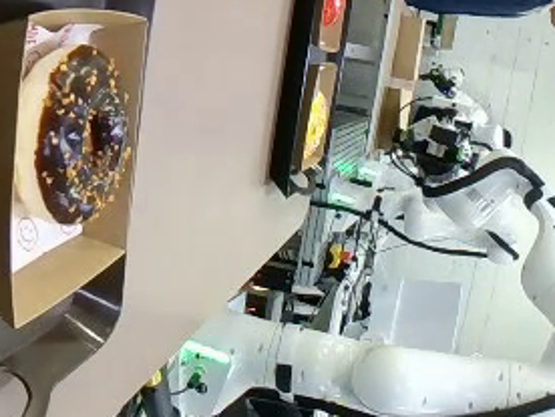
> Length of the straight line joining the spot at 379,264 and the spot at 230,194 (cm)? Reply in plain English.
It comes to 221.3cm.
> what is distance of the spot at 379,264 to the camera
(Unit: cm) Reply in plain English.
I'd estimate 295.8cm.
> What's the range from the camera to the spot at 268,208 (cm)? Reply in plain English.
It's 101.4cm away.
